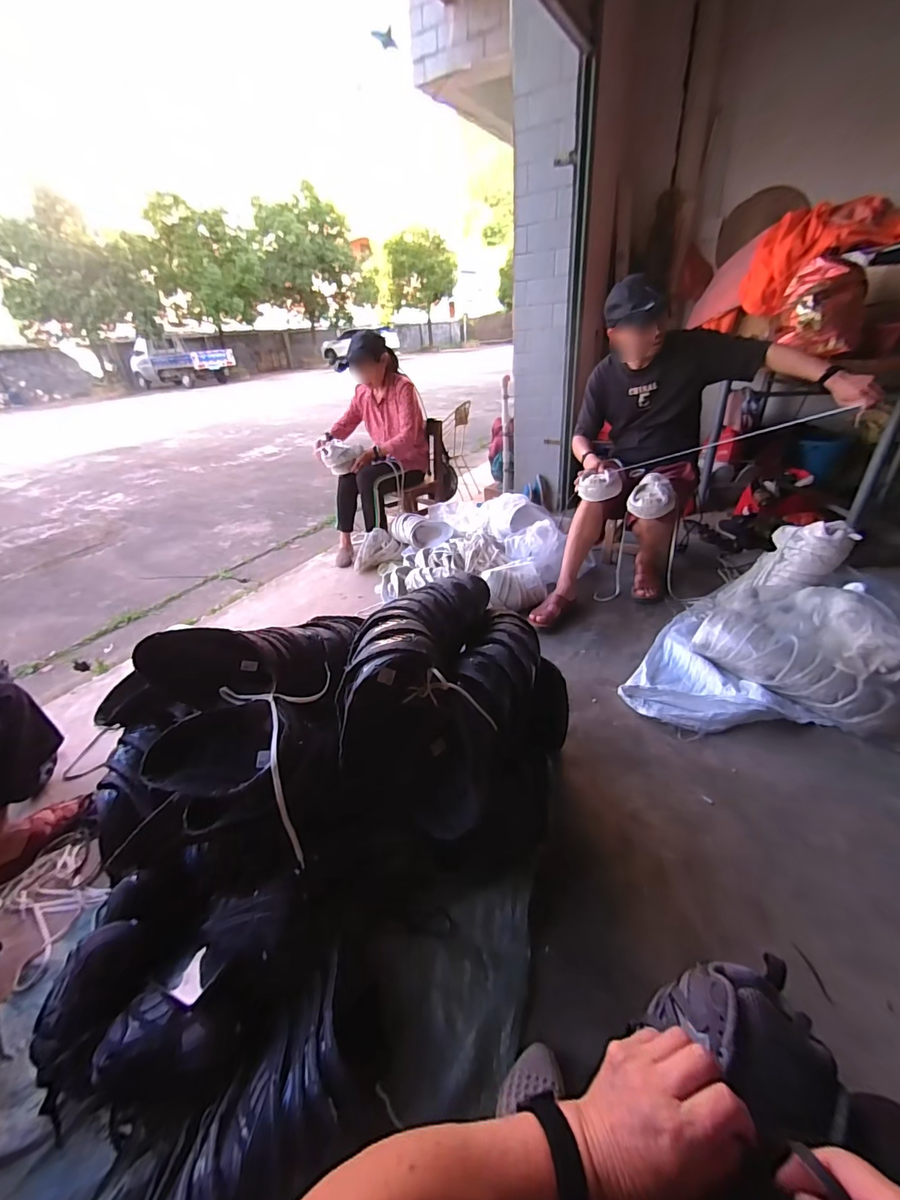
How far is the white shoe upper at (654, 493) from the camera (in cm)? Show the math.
Edges: (626, 501), (675, 501)
True size: about 17.6 cm
Size in pixels = 675 - 626 = 49 px
Focal length: about 450 px
Depth = focal length * true size / size in pixels = 450 * 17.6 / 49 = 161.6 cm
